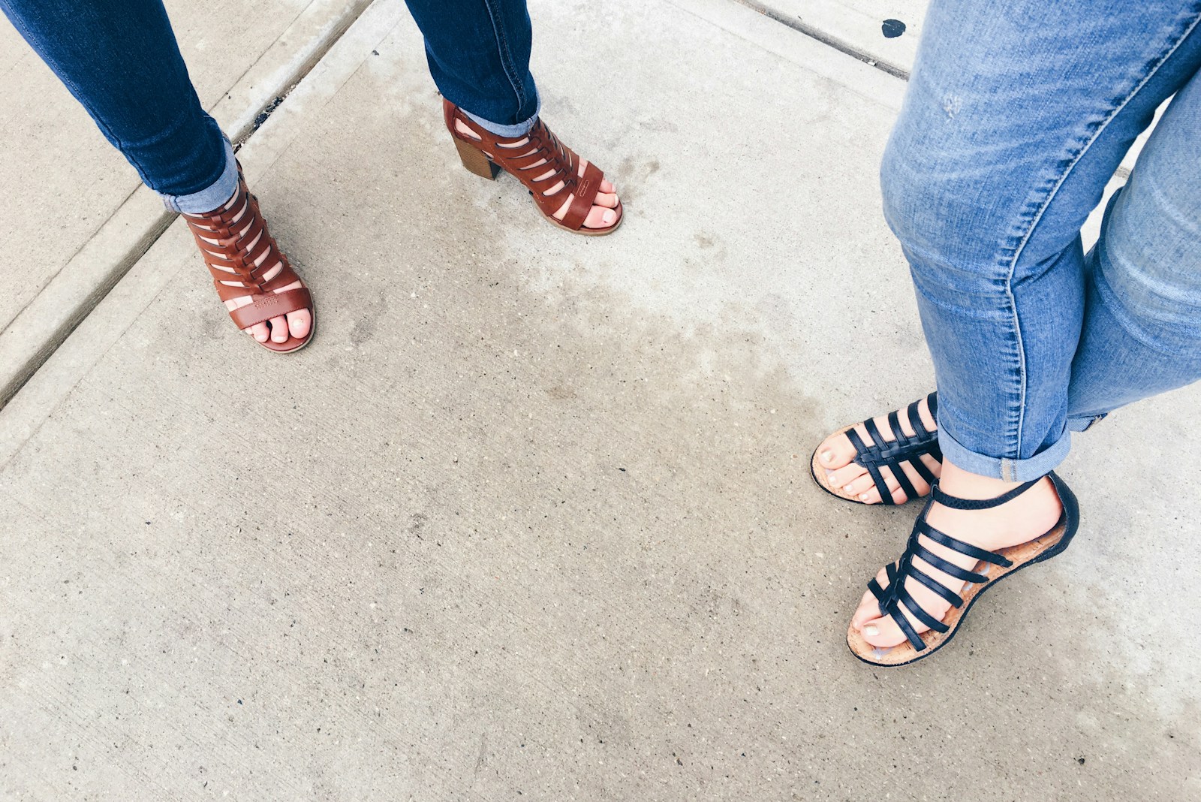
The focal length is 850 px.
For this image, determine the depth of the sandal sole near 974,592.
745 millimetres
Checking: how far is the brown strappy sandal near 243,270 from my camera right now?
887 millimetres
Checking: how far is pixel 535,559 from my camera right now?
820 millimetres
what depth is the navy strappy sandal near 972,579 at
730 millimetres
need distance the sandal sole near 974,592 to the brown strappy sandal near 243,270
773 millimetres
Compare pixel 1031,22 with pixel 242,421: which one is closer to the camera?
pixel 1031,22
